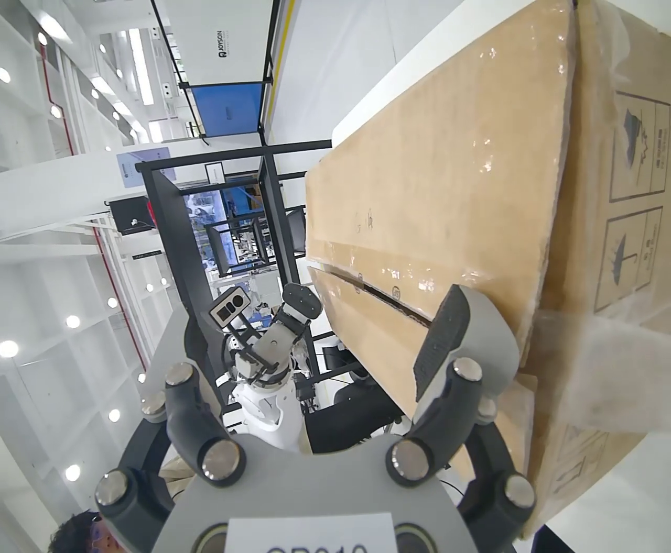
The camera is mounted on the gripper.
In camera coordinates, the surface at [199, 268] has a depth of 883 millimeters.
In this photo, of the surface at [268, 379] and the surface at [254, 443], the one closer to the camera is the surface at [254, 443].
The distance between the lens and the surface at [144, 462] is 63 millimeters.
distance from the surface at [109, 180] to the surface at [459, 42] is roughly 3439 millimeters
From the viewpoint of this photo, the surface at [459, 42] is 255 millimeters away.
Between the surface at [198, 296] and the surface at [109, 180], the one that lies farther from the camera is the surface at [109, 180].
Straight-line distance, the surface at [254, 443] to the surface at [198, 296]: 821 millimeters.
